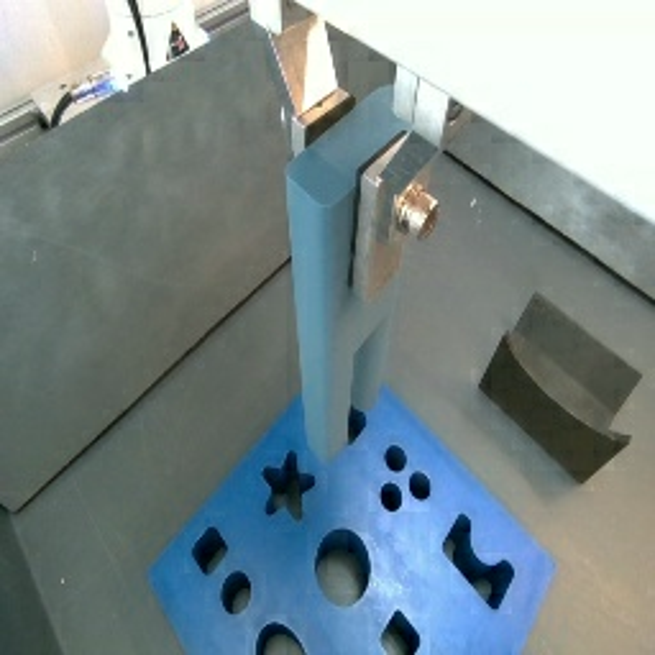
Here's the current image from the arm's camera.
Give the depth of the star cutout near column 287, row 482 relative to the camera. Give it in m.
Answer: Roughly 0.378 metres from the viewpoint.
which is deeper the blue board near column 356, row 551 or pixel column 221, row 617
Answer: The blue board near column 356, row 551 is further away.
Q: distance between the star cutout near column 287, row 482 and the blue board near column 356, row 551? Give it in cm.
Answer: That's roughly 7.9 centimetres.
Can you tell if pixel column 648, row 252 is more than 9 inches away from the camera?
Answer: yes
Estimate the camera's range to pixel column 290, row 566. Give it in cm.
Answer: Pixel column 290, row 566 sits about 31.0 centimetres away.
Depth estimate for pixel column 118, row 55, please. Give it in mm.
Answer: It's about 578 millimetres away.
